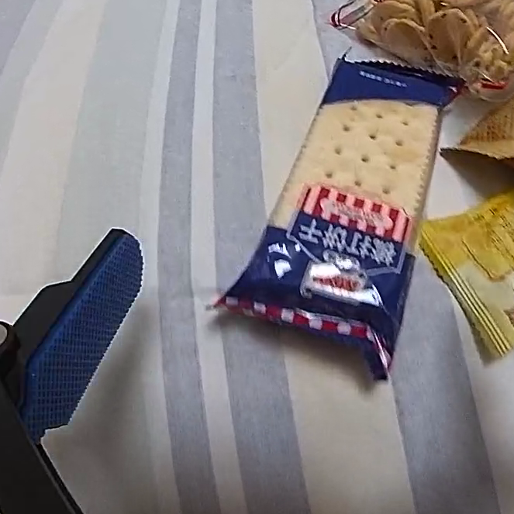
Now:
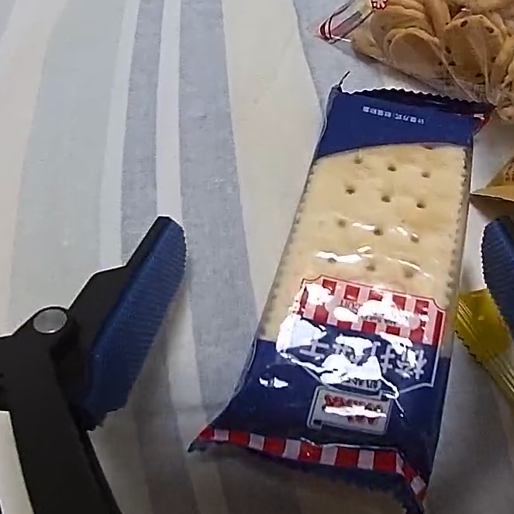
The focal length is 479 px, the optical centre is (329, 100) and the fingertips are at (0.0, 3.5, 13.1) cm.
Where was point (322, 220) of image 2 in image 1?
[323, 147]
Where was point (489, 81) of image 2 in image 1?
[461, 62]
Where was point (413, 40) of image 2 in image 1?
[404, 28]
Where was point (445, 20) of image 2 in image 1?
[430, 13]
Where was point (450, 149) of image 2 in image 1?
[425, 106]
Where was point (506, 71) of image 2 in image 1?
[475, 54]
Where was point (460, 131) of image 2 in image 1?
[434, 95]
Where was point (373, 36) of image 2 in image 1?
[373, 25]
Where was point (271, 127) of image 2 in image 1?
[287, 86]
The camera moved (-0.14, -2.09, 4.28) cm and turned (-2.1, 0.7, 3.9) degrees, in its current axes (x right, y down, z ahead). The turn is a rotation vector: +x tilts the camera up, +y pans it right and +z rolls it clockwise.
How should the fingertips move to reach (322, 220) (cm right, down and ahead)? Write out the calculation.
Same point in image 1: (323, 147)
Lens distortion: small
Corrected for the turn = (323, 147) rotated by (2.1, -0.7, -3.9) degrees = (320, 130)
Parallax in y = 130 − 220 = -90 px
Pixels from centre = 130 − 100 = 30 px
Depth = (focal length × move down − pixels from centre × move ahead) ÷ parallax = (479 × (-2.09) − 30 × 4.28) ÷ (-90) = (-1001.11 − 128.4) ÷ (-90) = -1129.51 ÷ (-90) = 12.6 cm
Right of the camera = (x − centre x) × depth ÷ focal length = (322 − 329) × 12.6 ÷ 479 = -0.2 cm
Down from the camera = (y − centre y) × depth ÷ focal length = (220 − 100) × 12.6 ÷ 479 = 3.2 cm
Offset = (right, down, depth) − fingertips = (-0.2, 3.2, 12.6) − (0.0, 3.5, 13.1) = (-0.2, -0.3, -0.5) cm
Is that point where the fingertips would close? yes
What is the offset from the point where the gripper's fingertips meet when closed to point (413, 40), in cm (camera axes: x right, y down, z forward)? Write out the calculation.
Same point in image 1: (404, 28)
Lens distortion: small
Corrected for the turn = (404, 28) rotated by (2.1, -0.7, -3.9) degrees = (393, 5)
Parallax in y = 5 − 40 = -35 px
Pixels from centre = 5 − 100 = -95 px
Depth = (focal length × move down − pixels from centre × move ahead) ÷ parallax = (479 × (-2.09) − (-95) × 4.28) ÷ (-35) = (-1001.11 − (-406.6)) ÷ (-35) = -594.51 ÷ (-35) = 17.0 cm
Right of the camera = (x − centre x) × depth ÷ focal length = (413 − 329) × 17.0 ÷ 479 = 3.0 cm
Down from the camera = (y − centre y) × depth ÷ focal length = (40 − 100) × 17.0 ÷ 479 = -2.1 cm
Offset = (right, down, depth) − fingertips = (3.0, -2.1, 17.0) − (0.0, 3.5, 13.1) = (3.0, -5.6, 3.9) cm
Is that point where the fingertips would close? no
